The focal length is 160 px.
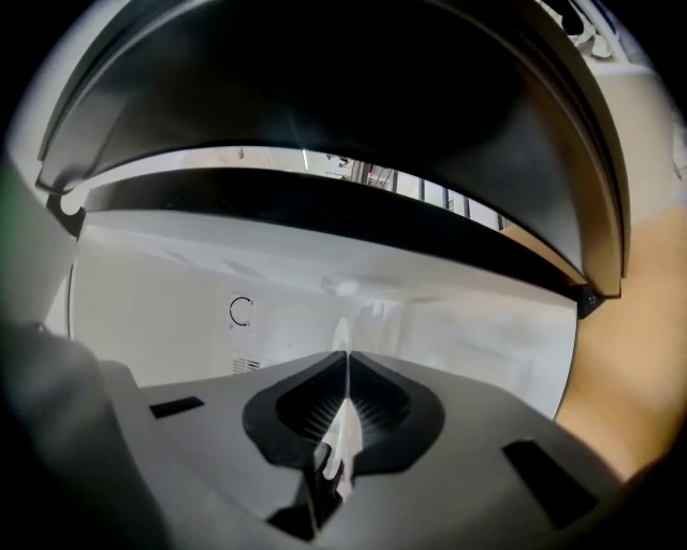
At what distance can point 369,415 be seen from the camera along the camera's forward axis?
0.082m
